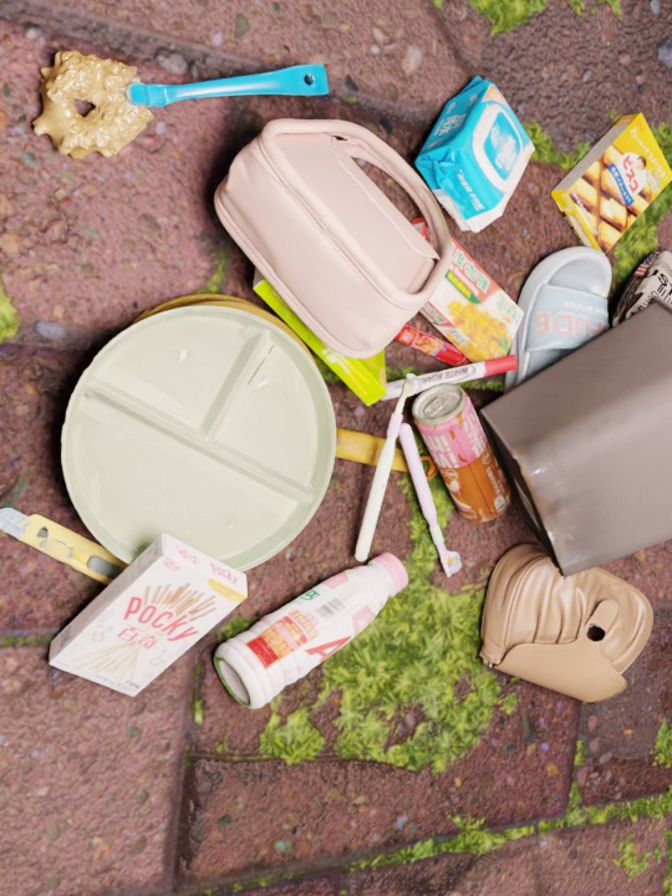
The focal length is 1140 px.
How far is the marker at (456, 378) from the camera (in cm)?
112.3
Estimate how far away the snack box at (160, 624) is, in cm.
94.4
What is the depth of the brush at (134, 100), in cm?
93.6
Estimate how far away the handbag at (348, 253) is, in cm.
99.5
